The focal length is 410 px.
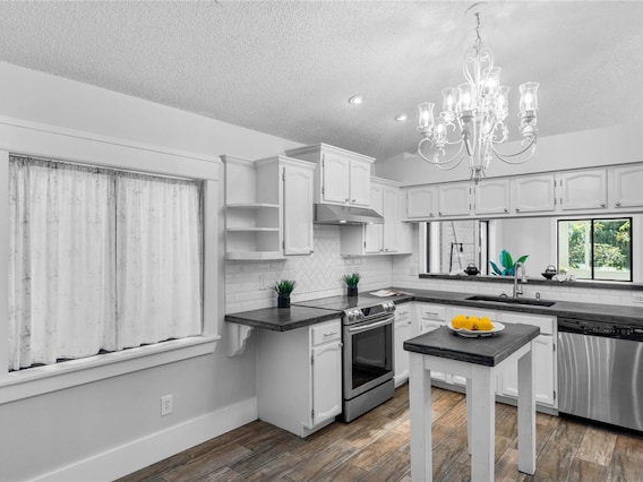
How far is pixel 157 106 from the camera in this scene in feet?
9.83

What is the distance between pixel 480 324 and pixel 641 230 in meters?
4.19

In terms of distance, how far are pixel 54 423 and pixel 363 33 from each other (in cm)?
312

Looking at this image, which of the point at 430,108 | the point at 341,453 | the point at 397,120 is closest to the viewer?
the point at 430,108

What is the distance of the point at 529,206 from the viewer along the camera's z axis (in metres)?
4.14

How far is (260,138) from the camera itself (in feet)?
12.4

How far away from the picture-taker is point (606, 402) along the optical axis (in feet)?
10.9

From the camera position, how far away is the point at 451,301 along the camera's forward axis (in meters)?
4.21

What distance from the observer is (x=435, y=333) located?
270 cm

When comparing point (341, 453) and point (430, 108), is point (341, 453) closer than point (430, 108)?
No

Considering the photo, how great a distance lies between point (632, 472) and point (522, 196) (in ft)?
8.08

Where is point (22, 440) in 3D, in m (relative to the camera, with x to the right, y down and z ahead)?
(-1.72, 1.15, 2.37)

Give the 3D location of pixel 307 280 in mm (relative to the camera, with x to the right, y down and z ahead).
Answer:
(-143, 393, 4145)

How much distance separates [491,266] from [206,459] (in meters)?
3.55

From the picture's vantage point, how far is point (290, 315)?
11.0ft

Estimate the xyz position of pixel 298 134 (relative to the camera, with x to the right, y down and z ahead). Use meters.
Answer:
(-0.22, -1.03, 3.99)

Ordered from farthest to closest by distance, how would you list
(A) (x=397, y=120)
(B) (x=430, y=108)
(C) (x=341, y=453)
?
1. (A) (x=397, y=120)
2. (C) (x=341, y=453)
3. (B) (x=430, y=108)

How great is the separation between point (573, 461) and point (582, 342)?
99cm

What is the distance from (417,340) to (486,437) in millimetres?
625

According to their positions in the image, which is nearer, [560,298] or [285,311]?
[285,311]

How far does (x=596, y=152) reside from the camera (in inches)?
149

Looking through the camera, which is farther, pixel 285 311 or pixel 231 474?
pixel 285 311

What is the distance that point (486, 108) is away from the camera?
7.85 ft
